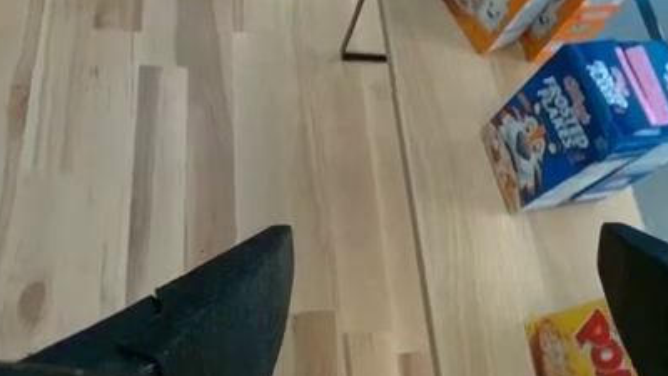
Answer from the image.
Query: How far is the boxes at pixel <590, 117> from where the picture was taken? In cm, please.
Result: 29.8 centimetres
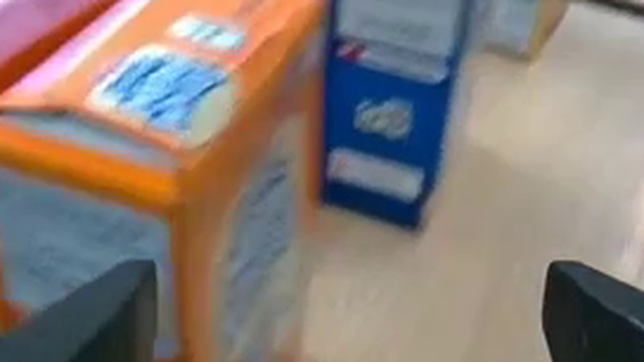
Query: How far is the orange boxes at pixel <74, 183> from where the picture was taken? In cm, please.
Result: 12.5 centimetres
